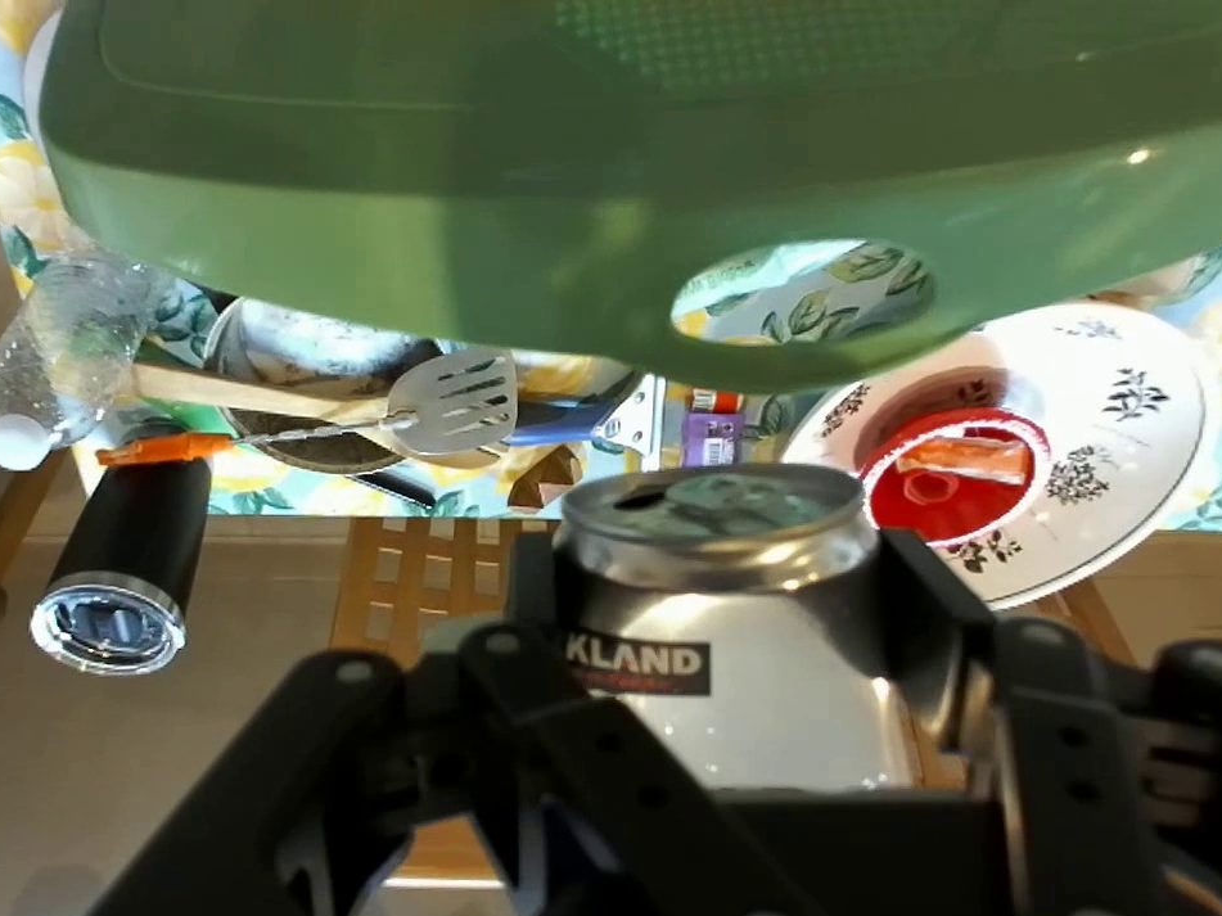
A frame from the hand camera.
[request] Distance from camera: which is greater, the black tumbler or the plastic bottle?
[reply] the black tumbler
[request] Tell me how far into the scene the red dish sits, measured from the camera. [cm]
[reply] 75.7 cm
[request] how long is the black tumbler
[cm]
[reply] 14.5 cm
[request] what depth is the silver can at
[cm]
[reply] 13.9 cm
